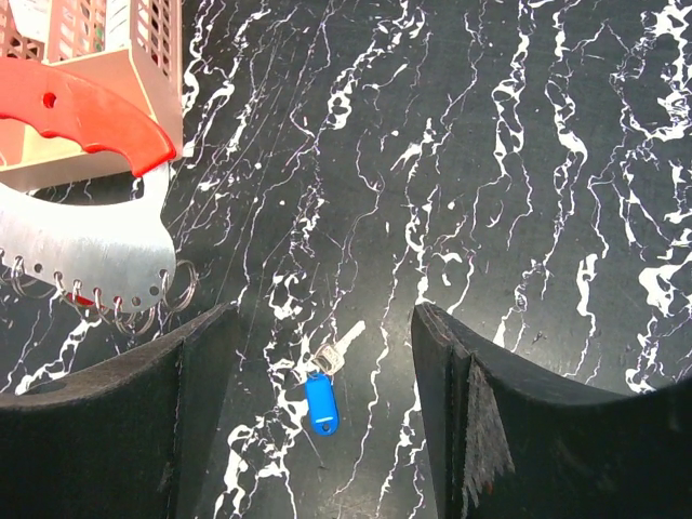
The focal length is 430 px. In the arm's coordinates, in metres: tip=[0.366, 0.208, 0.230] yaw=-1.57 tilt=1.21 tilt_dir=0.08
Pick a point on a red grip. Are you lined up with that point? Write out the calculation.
Red grip: pixel (51, 100)
Spot straight below the gripper: (380, 363)
Offset right in the image ≈ -0.115 m
Offset up in the image ≈ 0.092 m
Image right, in the arm's axes = (cos(yaw), sin(yaw)) = (cos(-1.57), sin(-1.57)) = (0.001, -1.000)
Image up, in the arm's axes = (-sin(yaw), cos(yaw)) = (1.000, 0.001)
Move = offset right · image right + offset up · image up = -0.115 · (0.001, -1.000) + 0.092 · (1.000, 0.001) = (0.092, 0.115) m
New position = tip + move = (0.366, 0.208) + (0.092, 0.115) = (0.458, 0.323) m
Length of the move = √(0.092² + 0.115²) = 0.147 m
Lined up (within 0.02 m)? 0.147 ≥ 0.02, so no
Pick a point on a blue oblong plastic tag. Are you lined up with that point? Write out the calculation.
Blue oblong plastic tag: pixel (318, 386)
Spot straight below the gripper: (380, 363)
Offset right in the image ≈ -0.050 m
Offset up in the image ≈ -0.018 m
Image right, in the arm's axes = (cos(yaw), sin(yaw)) = (cos(-1.57), sin(-1.57)) = (0.001, -1.000)
Image up, in the arm's axes = (-sin(yaw), cos(yaw)) = (1.000, 0.001)
Move = offset right · image right + offset up · image up = -0.050 · (0.001, -1.000) + (-0.018) · (1.000, 0.001) = (-0.018, 0.050) m
New position = tip + move = (0.366, 0.208) + (-0.018, 0.050) = (0.348, 0.258) m
Length of the move = √((-0.018)² + 0.050²) = 0.053 m
Lined up (within 0.02 m)? 0.053 ≥ 0.02, so no
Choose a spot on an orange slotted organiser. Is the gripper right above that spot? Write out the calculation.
Orange slotted organiser: pixel (125, 53)
Spot straight below the gripper: (380, 363)
Offset right in the image ≈ -0.205 m
Offset up in the image ≈ 0.261 m
Image right, in the arm's axes = (cos(yaw), sin(yaw)) = (cos(-1.57), sin(-1.57)) = (0.001, -1.000)
Image up, in the arm's axes = (-sin(yaw), cos(yaw)) = (1.000, 0.001)
Move = offset right · image right + offset up · image up = -0.205 · (0.001, -1.000) + 0.261 · (1.000, 0.001) = (0.261, 0.205) m
New position = tip + move = (0.366, 0.208) + (0.261, 0.205) = (0.627, 0.413) m
Length of the move = √(0.261² + 0.205²) = 0.332 m
Lined up (within 0.02 m)? 0.332 ≥ 0.02, so no
